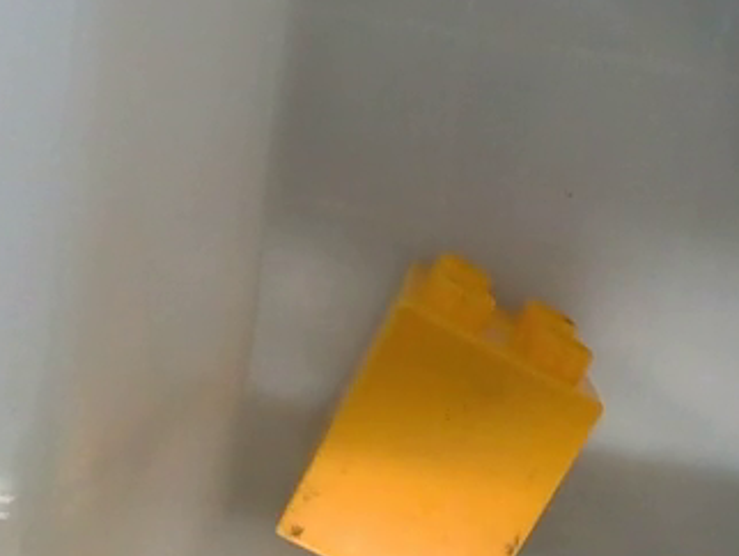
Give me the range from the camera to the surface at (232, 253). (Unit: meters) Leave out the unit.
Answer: 0.134
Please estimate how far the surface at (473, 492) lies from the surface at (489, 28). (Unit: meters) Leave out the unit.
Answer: 0.072
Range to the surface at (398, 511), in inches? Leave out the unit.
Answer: 4.9
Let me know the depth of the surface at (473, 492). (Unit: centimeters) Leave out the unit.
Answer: 12.3
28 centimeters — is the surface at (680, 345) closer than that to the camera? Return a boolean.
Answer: true
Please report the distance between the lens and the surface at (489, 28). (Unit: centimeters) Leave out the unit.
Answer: 14.3
